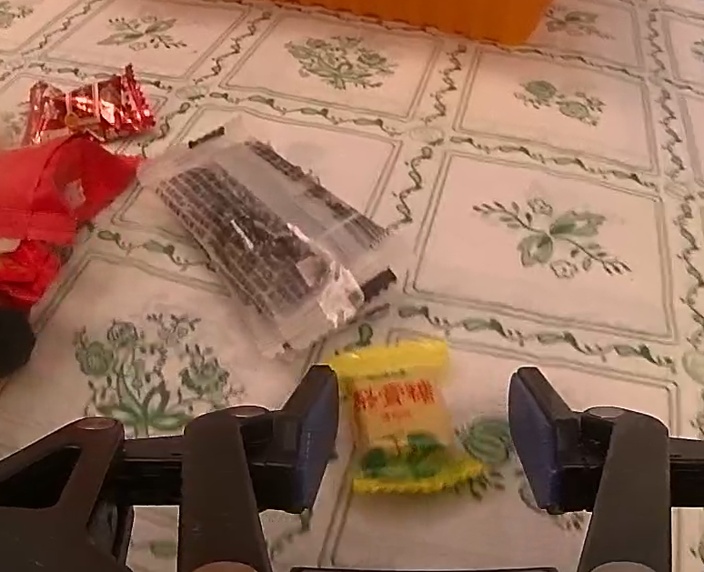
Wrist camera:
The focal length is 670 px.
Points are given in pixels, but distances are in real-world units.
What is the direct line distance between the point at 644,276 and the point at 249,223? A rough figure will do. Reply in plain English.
They're about 13 cm apart.

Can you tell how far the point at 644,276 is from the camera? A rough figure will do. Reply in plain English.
Estimated at 21 cm.

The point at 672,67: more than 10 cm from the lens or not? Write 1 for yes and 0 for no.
1

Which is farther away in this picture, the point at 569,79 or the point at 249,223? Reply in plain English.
Probably the point at 569,79.

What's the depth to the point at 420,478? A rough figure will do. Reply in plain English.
It's about 15 cm away.

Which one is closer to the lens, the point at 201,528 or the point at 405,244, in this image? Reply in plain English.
That would be the point at 201,528.

